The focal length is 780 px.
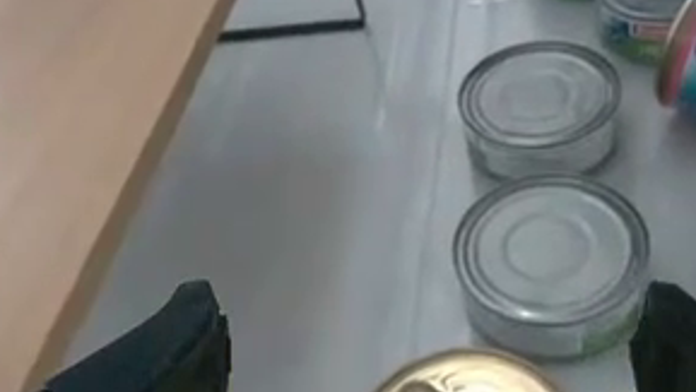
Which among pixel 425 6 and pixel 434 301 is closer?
pixel 434 301

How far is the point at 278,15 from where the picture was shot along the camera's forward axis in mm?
592

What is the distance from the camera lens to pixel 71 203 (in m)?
0.26

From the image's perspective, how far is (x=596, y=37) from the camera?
486 mm

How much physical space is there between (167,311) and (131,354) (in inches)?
0.61

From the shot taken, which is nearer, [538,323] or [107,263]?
[107,263]

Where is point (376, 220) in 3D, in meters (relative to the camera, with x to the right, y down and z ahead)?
(0.016, 0.013, 0.424)

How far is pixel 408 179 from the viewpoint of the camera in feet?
1.44

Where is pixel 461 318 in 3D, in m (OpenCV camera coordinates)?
(0.053, 0.058, 0.366)

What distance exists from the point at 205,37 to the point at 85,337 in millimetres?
188

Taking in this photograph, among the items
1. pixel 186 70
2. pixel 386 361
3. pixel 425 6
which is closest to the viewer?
pixel 186 70

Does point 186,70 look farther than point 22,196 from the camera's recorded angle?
Yes

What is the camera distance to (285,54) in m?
0.56

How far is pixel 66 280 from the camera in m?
0.23

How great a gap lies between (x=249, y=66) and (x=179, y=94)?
267 millimetres

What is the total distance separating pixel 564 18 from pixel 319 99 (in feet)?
0.56

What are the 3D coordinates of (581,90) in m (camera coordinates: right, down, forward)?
(0.123, -0.056, 0.409)

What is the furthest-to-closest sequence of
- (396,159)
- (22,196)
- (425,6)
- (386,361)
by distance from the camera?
(425,6)
(396,159)
(386,361)
(22,196)

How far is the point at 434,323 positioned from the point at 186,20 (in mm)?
177

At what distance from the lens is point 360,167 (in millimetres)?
457

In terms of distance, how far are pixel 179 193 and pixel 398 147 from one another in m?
0.14

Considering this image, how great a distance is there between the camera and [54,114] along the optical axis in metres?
0.29

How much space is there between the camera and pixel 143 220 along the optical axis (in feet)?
1.54
